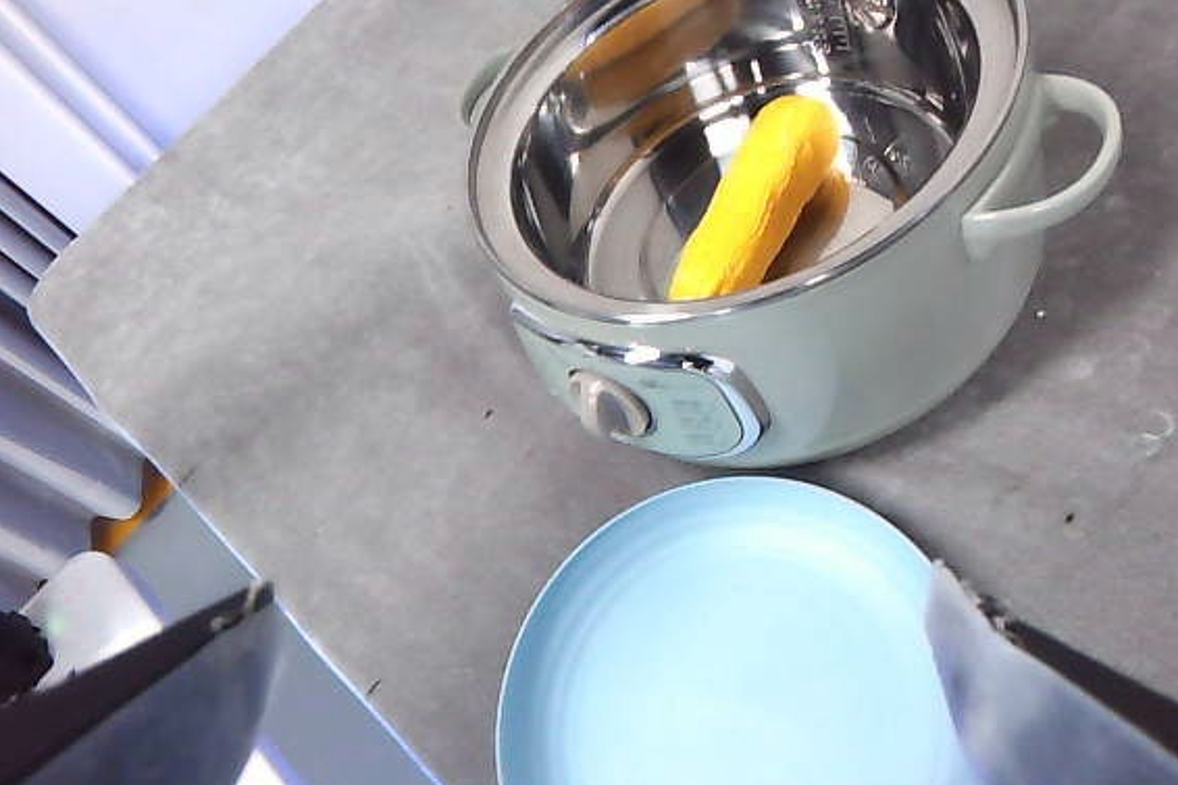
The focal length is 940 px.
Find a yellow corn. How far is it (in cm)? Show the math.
Position in the image: (779, 167)
Endpoints: (719, 185), (792, 226)
Size in pixels = sqrt((792 - 719)^2 + (226 - 185)^2) = 84 px
Physical size: about 3.8 cm
Depth = focal length * physical size / size in pixels = 940 * 3.8 / 84 = 42.5 cm
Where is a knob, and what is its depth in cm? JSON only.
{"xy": [608, 409], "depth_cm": 39.1}
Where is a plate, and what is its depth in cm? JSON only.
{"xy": [725, 708], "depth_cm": 39.3}
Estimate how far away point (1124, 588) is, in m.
0.365
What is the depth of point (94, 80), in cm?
133.2
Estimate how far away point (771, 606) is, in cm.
40.8
